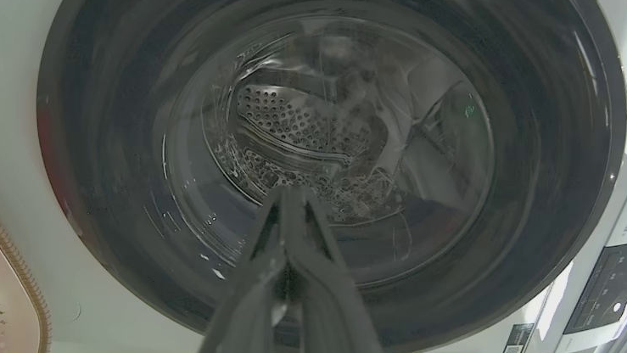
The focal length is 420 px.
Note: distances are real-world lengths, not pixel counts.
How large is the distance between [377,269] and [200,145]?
23.8 centimetres

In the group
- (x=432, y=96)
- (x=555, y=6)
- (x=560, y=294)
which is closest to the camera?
(x=555, y=6)

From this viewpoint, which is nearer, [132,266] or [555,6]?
[555,6]

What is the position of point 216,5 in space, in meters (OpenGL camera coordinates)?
(-0.072, 0.127, -0.305)

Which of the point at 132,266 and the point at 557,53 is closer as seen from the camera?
the point at 557,53

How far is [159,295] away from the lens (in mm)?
447

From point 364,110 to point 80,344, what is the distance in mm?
514

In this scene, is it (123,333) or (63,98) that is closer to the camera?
(63,98)

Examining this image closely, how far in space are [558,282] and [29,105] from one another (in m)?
0.575

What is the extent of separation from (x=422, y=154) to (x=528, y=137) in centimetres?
8.8

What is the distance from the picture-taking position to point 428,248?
43.7 cm

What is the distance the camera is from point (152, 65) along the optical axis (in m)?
0.330

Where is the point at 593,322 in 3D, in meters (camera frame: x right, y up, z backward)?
(0.358, -0.188, -0.539)

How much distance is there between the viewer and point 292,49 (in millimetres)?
344

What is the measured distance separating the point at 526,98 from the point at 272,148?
23.0 cm

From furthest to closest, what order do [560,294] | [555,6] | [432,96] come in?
[560,294], [432,96], [555,6]

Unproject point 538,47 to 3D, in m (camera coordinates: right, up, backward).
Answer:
(0.155, 0.090, -0.296)

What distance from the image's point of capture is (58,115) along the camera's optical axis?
0.331 m

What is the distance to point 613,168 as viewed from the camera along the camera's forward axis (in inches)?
13.08

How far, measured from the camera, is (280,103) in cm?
39.5

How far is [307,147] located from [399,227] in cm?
13.0

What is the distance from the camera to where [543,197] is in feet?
1.186

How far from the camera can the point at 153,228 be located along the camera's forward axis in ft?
1.353
